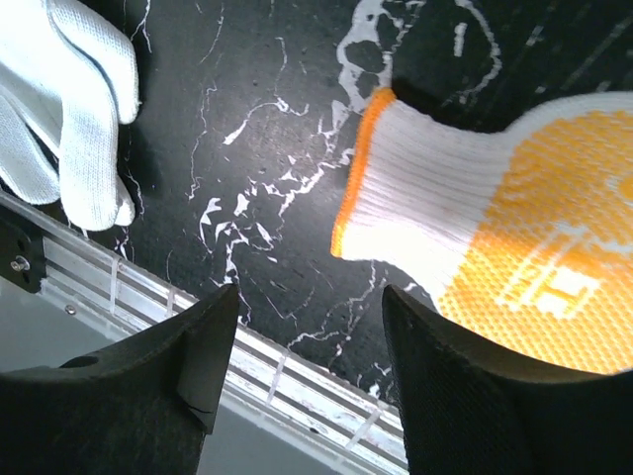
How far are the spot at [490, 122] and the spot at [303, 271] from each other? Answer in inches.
It's about 5 in.
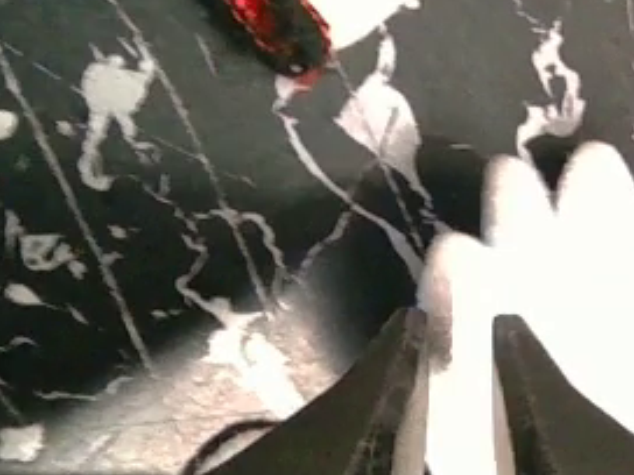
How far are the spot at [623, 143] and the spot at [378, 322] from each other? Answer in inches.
It's about 3 in.
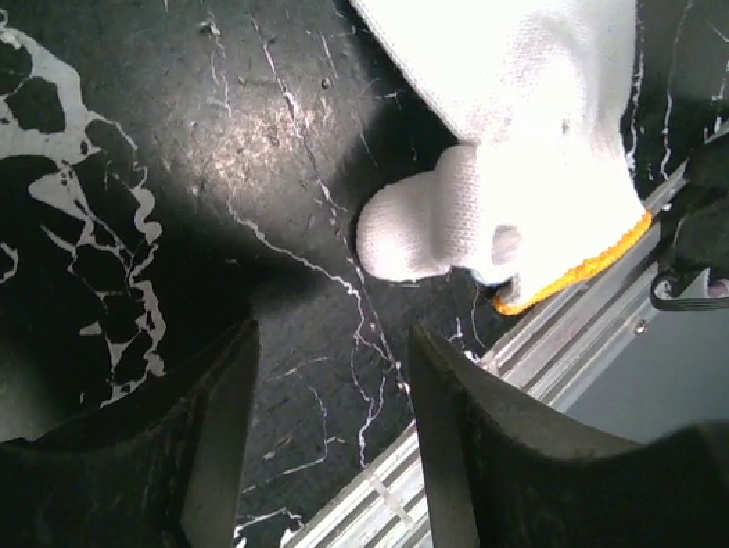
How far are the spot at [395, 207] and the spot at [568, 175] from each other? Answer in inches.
It's about 3 in.
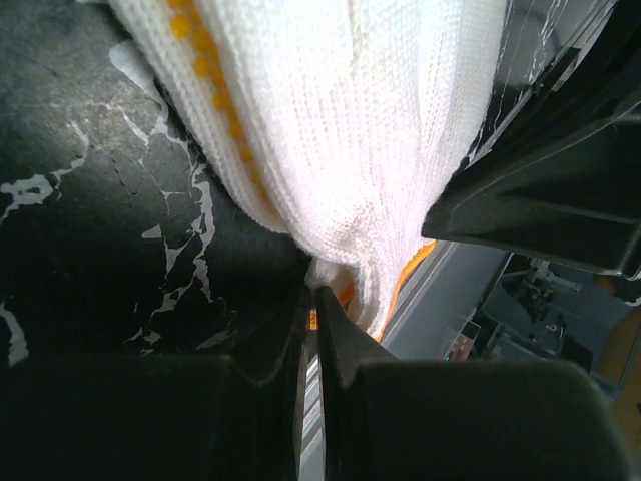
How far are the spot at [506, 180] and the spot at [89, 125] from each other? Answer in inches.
It's about 6 in.
